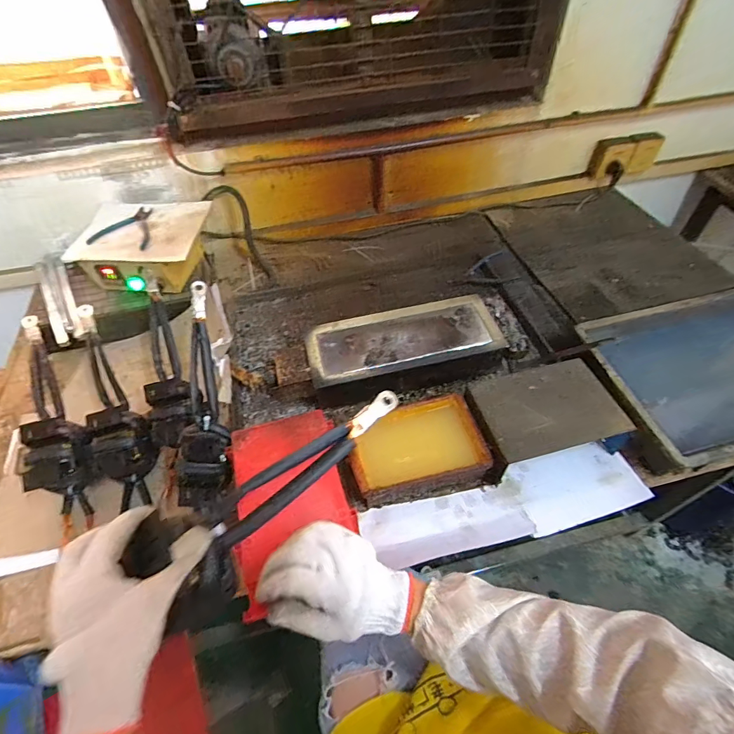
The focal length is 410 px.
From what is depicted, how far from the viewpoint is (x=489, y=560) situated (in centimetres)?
110.7

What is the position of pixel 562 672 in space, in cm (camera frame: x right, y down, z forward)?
(16.1, 25.1, 34.0)

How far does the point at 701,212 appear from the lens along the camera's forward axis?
1395 mm

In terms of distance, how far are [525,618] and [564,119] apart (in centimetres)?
113.6

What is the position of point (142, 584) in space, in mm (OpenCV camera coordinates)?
(-174, 169, 321)

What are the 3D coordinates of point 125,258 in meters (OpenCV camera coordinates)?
(-0.468, -0.211, 0.802)

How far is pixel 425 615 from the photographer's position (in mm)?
389

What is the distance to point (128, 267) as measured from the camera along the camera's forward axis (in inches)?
33.04

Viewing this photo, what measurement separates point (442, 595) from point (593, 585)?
3.404 feet

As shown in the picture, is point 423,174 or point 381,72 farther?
point 423,174

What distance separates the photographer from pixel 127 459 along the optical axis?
2.075ft

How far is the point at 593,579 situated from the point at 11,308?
1.732 m

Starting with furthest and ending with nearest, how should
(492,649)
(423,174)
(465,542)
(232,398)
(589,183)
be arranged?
(589,183)
(423,174)
(232,398)
(465,542)
(492,649)

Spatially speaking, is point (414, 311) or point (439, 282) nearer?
point (414, 311)

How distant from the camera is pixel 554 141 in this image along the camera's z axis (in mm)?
1079

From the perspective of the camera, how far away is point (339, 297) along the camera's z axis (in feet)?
2.986

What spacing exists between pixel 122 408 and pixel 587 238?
1.226m

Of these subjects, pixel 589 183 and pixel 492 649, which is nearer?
pixel 492 649

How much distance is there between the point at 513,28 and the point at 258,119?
1.844 ft

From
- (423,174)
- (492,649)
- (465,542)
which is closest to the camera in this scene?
(492,649)

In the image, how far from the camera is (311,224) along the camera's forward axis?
1103mm

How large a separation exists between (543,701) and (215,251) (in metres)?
1.016

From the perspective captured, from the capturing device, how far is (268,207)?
1000mm
